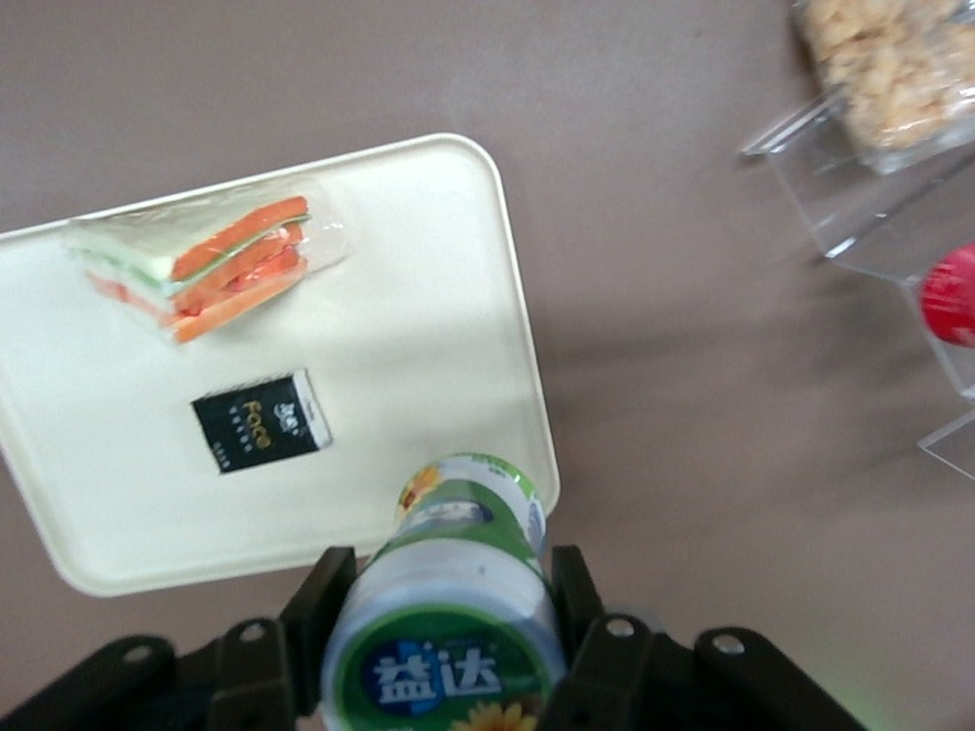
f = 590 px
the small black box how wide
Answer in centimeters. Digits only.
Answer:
7.3
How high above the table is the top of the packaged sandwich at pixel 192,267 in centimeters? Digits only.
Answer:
10.3
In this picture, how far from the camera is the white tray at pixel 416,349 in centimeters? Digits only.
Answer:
38.9
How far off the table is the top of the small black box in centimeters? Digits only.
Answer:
3.2
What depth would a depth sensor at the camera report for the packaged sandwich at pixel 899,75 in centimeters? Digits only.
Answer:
29.1
